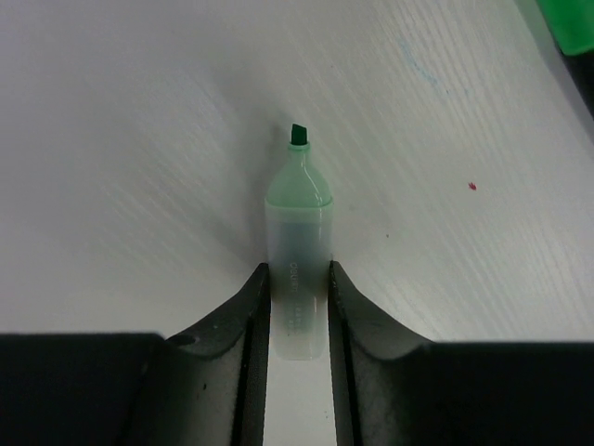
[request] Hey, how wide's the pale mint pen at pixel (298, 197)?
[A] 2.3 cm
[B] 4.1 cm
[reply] A
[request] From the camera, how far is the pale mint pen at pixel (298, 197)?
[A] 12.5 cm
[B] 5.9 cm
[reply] A
